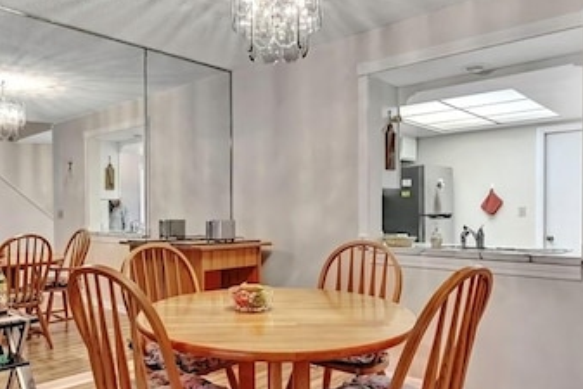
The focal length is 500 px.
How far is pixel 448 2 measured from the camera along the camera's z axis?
3048 mm

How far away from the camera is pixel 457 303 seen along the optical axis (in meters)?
1.44

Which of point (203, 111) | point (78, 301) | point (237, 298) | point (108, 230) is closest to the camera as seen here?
point (78, 301)

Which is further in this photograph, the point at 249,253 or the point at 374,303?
the point at 249,253

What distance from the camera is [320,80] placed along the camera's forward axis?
3.64 m

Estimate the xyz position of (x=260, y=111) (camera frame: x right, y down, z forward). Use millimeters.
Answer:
(-273, -654, 3990)

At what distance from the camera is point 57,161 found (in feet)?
10.1

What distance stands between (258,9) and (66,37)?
65.9 inches

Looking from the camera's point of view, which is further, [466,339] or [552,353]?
[552,353]

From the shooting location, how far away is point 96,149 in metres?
3.37

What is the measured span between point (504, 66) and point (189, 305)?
105 inches

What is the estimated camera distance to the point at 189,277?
269cm

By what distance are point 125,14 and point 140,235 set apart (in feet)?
5.07

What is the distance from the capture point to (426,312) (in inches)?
53.6

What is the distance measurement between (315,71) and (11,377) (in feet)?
9.12

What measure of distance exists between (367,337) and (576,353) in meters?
1.63

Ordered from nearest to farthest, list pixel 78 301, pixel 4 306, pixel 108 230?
pixel 78 301 → pixel 4 306 → pixel 108 230

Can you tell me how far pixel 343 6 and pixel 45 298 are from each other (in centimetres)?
263

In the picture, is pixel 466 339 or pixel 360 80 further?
pixel 360 80

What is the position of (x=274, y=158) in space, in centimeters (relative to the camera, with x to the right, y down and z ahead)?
(-16, -28, 389)

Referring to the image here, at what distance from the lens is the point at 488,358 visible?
290 centimetres

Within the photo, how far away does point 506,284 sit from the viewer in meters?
2.89

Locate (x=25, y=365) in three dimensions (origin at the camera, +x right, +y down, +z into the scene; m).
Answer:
(-1.36, 0.88, 2.32)
